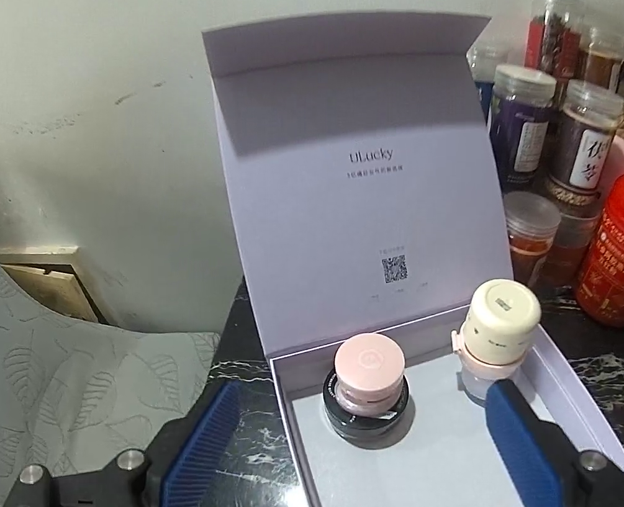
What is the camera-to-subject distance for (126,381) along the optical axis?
2.142ft

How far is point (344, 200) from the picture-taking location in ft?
0.93

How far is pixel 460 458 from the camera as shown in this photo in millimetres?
251

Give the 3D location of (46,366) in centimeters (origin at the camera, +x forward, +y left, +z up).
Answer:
(60.4, 54.2, -21.0)

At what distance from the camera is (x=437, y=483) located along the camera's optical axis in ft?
0.78

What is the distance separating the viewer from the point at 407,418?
0.28 m

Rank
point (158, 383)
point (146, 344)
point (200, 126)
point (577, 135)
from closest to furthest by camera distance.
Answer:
point (577, 135) < point (200, 126) < point (158, 383) < point (146, 344)

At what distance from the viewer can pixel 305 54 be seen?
270 mm

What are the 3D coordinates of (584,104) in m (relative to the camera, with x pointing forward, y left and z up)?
(0.259, -0.237, 0.140)

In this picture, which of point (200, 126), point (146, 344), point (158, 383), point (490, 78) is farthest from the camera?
point (146, 344)

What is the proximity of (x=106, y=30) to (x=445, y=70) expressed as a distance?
1.420 feet

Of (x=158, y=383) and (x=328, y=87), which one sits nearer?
(x=328, y=87)

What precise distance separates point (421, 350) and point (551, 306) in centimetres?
17.0

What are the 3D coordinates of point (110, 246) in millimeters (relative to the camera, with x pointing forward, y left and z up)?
(655, 386, 18)

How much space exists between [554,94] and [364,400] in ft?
1.06

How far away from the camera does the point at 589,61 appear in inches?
11.33

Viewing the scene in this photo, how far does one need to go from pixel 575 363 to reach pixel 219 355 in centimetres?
35.4

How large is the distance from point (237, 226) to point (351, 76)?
14.8 centimetres

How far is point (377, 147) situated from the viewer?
0.933 feet

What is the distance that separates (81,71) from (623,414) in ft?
2.55

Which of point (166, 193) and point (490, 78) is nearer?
point (490, 78)

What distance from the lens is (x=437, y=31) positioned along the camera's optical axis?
25.9cm

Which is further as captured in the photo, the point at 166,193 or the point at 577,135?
the point at 166,193
